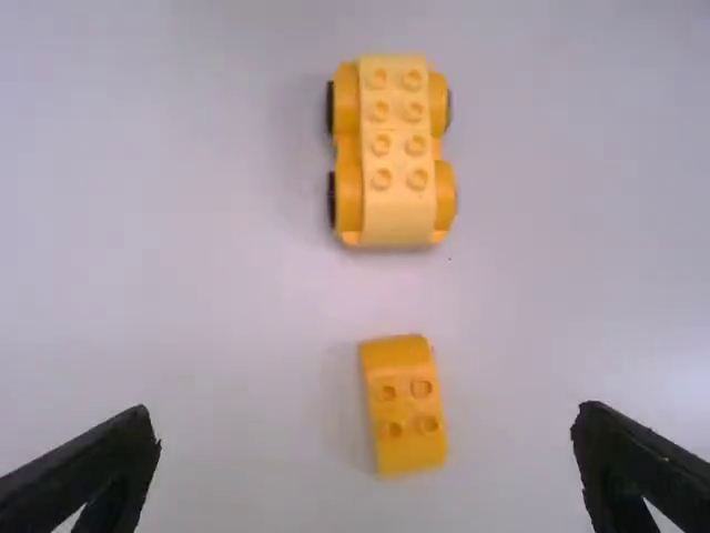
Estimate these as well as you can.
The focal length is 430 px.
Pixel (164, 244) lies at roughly 21.1 cm from the camera.
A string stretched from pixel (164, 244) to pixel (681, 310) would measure 27.5 cm.
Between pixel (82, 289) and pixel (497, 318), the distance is 20.4 cm.
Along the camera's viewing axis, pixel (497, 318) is 22.3 cm out.
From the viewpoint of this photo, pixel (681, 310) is 23.5 cm away.
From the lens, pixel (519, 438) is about 21.5 cm away.
